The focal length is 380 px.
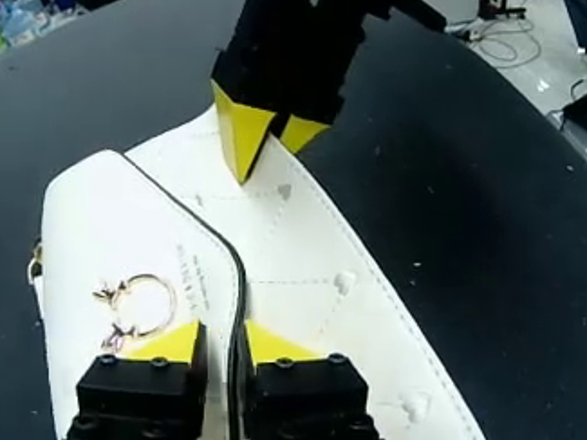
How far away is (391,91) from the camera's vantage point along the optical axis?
26.9 centimetres

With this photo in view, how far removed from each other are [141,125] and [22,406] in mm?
226

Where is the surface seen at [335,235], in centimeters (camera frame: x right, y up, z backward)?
(1.5, -0.6, -13.9)

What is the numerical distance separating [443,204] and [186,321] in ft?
0.496

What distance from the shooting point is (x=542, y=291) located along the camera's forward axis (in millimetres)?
167

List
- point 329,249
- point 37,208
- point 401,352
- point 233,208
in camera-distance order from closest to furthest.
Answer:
point 401,352 < point 329,249 < point 233,208 < point 37,208

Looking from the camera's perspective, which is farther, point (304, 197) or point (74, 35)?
point (74, 35)

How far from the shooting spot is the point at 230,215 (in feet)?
0.520

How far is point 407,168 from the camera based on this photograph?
224 millimetres

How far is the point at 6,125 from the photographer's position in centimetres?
32.9

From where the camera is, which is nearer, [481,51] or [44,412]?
[44,412]

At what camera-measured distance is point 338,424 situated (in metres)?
0.076

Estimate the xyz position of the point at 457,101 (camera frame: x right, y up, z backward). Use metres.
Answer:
(0.124, 0.083, -0.254)

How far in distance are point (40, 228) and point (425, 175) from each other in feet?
0.853

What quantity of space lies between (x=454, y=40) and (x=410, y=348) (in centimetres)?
29.8

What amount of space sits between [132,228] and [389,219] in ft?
0.432

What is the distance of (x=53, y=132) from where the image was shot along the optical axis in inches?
11.81

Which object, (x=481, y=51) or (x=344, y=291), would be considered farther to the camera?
(x=481, y=51)

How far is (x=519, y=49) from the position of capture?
63.48 inches

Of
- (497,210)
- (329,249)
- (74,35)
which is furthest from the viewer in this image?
(74,35)

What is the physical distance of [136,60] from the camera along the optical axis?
35.5 cm

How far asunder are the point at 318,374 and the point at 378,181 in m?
0.152

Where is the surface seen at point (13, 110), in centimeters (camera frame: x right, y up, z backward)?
(-32.3, 12.6, -34.6)
